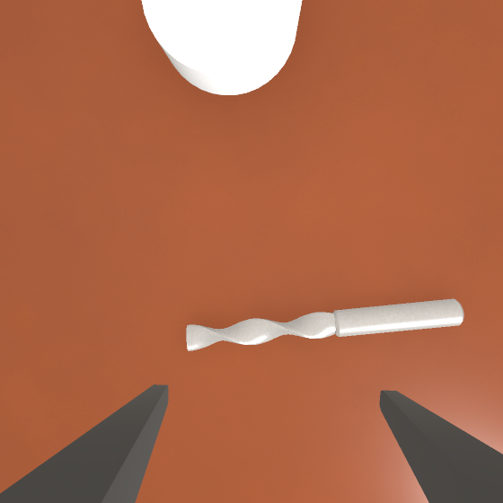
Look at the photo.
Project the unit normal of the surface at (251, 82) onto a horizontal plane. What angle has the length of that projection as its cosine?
0 deg.

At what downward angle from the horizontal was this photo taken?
83 deg.

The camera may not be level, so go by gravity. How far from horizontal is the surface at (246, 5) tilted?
0 deg.

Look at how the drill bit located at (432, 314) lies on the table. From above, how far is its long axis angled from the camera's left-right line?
6 deg.

